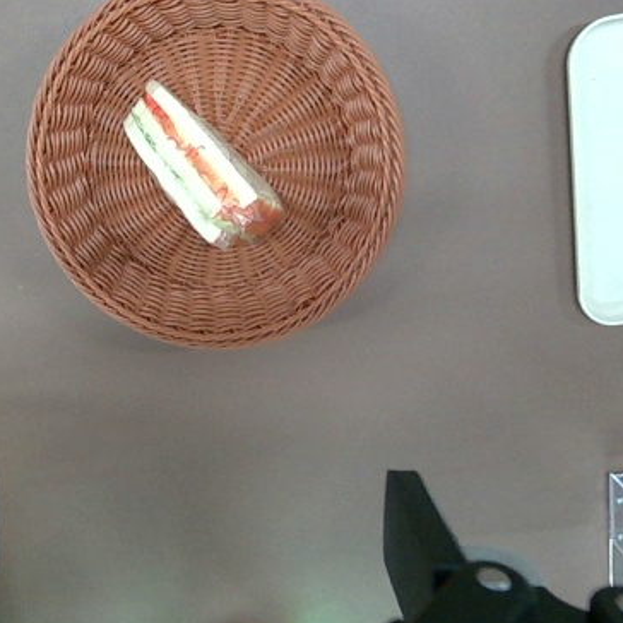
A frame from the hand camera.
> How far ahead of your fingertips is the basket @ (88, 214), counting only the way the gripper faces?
40.8 centimetres
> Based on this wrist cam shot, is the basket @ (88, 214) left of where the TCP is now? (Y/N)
Y
